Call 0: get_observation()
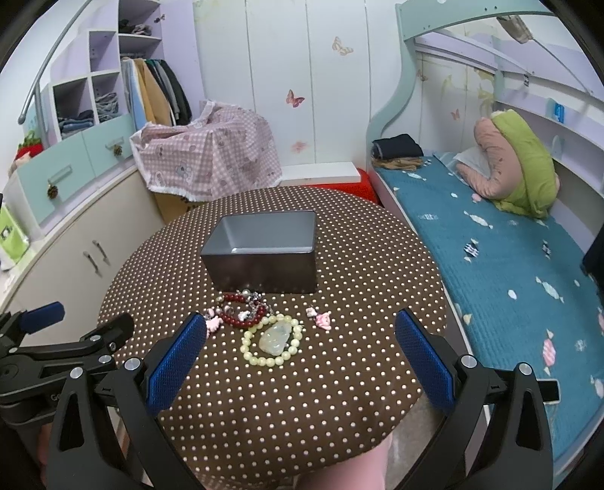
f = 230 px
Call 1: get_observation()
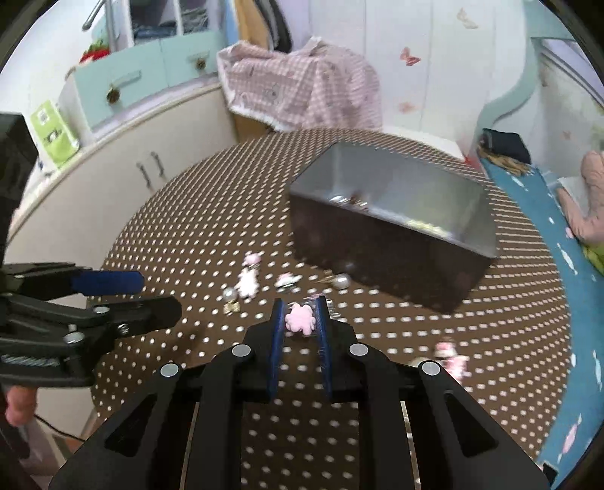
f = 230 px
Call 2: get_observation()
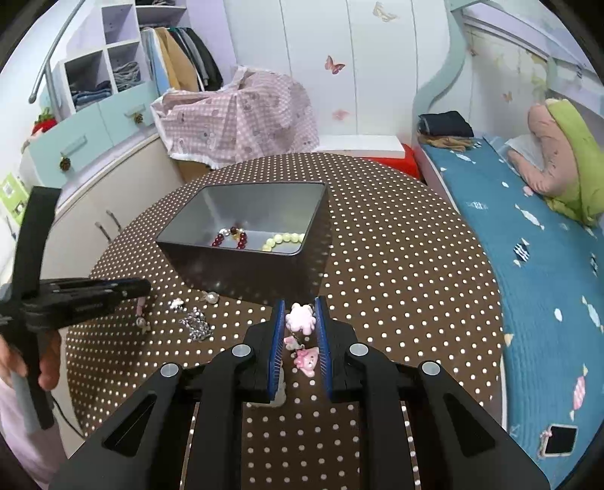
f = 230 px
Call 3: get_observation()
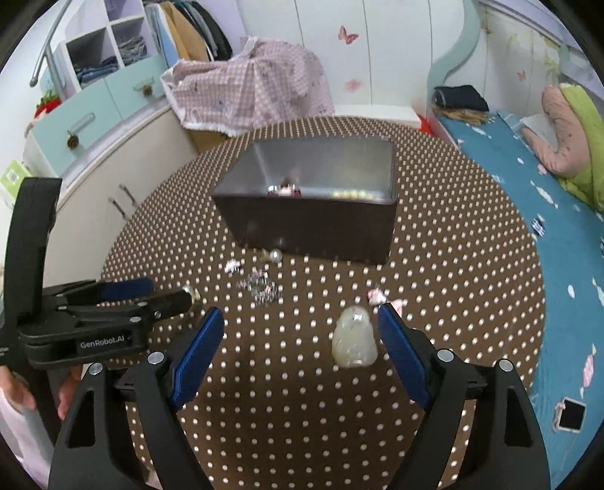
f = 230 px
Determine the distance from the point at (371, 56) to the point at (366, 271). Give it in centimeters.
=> 151.6
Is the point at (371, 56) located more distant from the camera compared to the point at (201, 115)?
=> Yep
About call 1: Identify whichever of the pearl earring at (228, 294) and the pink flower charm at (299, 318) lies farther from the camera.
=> pearl earring
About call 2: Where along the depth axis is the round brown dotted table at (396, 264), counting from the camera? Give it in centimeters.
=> 21.1
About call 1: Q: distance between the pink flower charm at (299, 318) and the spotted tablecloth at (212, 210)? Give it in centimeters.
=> 17.7
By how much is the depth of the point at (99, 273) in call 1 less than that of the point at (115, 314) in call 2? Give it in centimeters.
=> 9.4
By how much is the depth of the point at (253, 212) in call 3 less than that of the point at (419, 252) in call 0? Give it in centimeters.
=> 15.4
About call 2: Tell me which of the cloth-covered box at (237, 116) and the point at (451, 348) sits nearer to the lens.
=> point at (451, 348)
